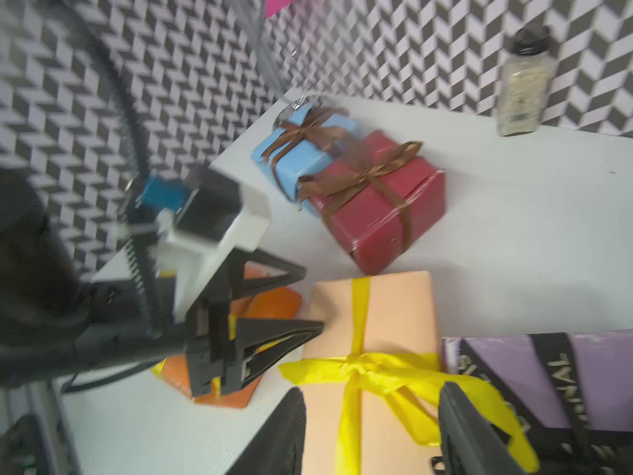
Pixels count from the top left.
> Find the distance between the spot at pixel (393, 92) and the camera. Tell me briefly.
The spot at pixel (393, 92) sits about 0.524 meters away.
> Quick check: how far is the spot at pixel (273, 139) from the spot at pixel (205, 447)? Tell me briefly.
They're about 0.393 meters apart.
> Tell me the distance between the camera and the spot at pixel (248, 369). Tell me briefly.
The camera is 0.217 meters from the spot at pixel (248, 369).
